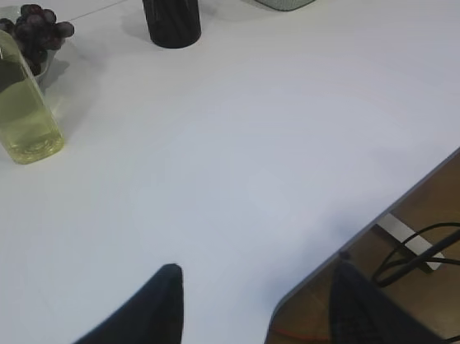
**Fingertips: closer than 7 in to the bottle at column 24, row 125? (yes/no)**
No

